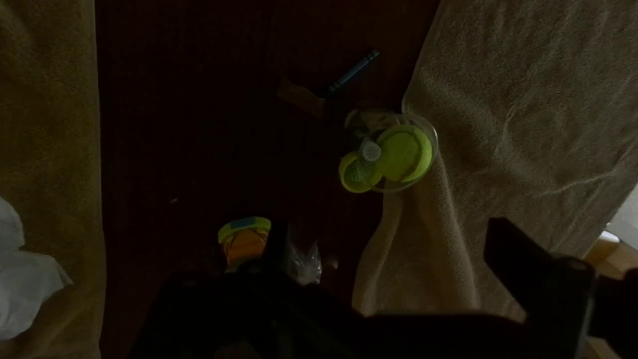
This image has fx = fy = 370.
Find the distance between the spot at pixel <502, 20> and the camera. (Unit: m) 0.46 m.
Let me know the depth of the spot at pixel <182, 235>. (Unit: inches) 20 in.
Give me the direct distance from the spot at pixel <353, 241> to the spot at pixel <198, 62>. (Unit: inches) 14 in.
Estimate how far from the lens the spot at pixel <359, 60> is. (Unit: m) 0.44 m.
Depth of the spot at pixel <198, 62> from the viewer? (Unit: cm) 40 cm.
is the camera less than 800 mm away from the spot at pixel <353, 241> Yes.
